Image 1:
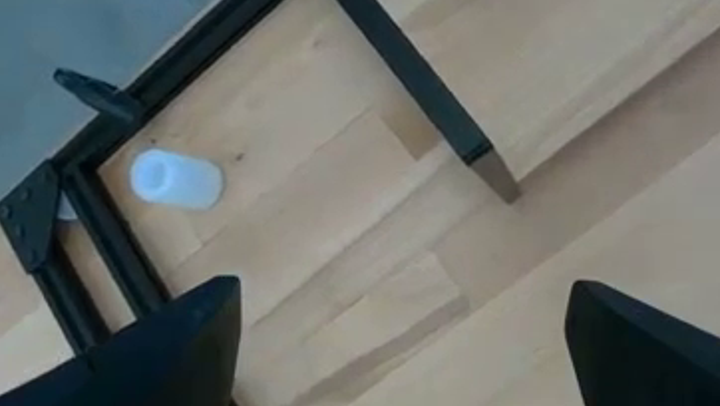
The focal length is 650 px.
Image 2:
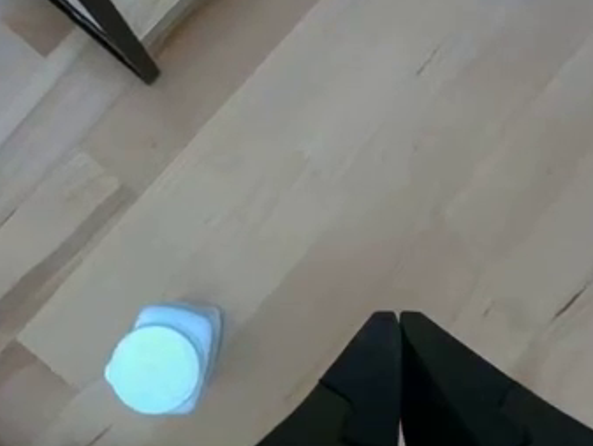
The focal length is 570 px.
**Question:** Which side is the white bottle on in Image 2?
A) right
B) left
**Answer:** B

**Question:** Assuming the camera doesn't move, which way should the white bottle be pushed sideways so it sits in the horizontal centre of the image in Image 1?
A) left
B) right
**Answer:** B

